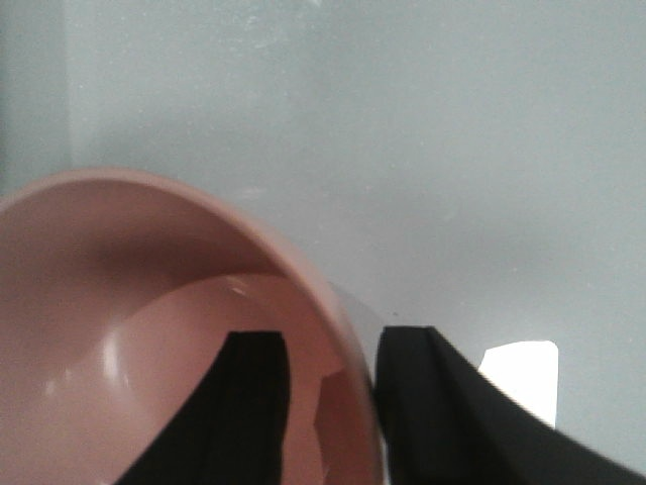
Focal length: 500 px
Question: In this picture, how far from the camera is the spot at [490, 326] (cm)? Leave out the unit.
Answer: 17.0

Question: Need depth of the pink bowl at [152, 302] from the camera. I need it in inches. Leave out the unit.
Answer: 6.4

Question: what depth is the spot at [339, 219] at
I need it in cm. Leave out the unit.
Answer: 17.6

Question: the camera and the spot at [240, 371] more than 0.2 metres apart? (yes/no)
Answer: no

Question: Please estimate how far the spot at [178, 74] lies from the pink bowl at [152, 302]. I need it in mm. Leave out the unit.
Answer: 82

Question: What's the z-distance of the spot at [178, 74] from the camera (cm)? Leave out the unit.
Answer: 18.2

